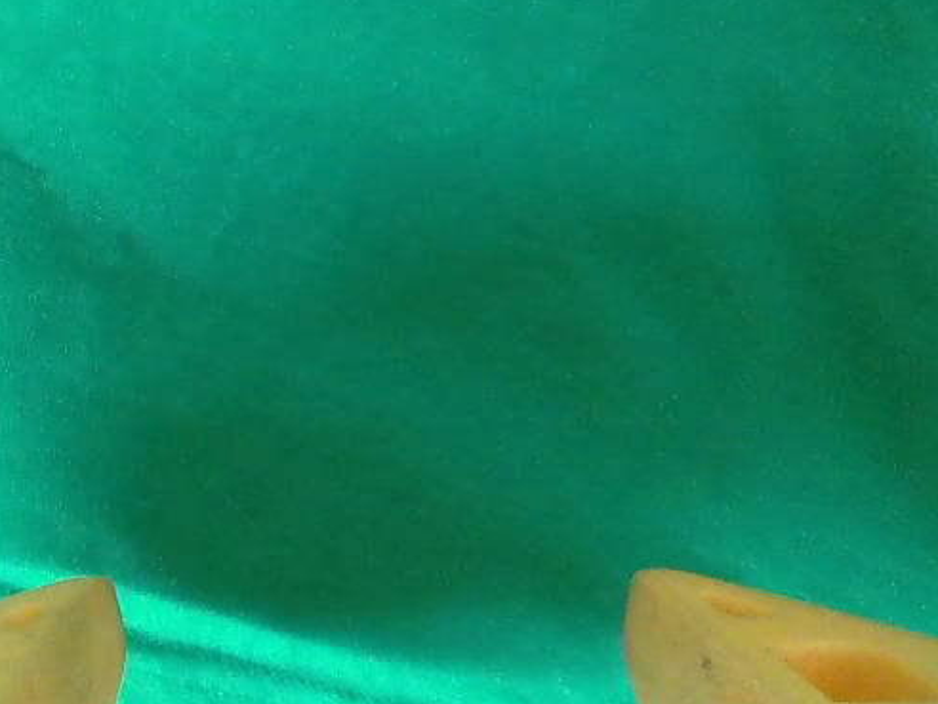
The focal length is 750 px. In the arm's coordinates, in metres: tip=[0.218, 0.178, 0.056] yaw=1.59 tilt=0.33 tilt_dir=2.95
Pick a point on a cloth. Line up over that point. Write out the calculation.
Cloth: at (363, 264)
Going straight down, the gripper lands at: (356, 502)
Offset right in the image ≈ 0.002 m
Offset up in the image ≈ 0.042 m
Image right, in the arm's axes = (cos(yaw), sin(yaw)) = (cos(1.59), sin(1.59)) = (-0.019, 1.000)
Image up, in the arm's axes = (-sin(yaw), cos(yaw)) = (-1.000, -0.019)
Move = offset right × image right + offset up × image up = 0.002 × (-0.019, 1.000) + 0.042 × (-1.000, -0.019) = (-0.042, 0.001) m
Goal = tip + move = (0.218, 0.178) + (-0.042, 0.001) = (0.176, 0.179) m
Length of the move = √((-0.042)² + 0.001²) = 0.042 m
Lined up before moving (within 0.02 m)? 0.042 ≥ 0.02, so no
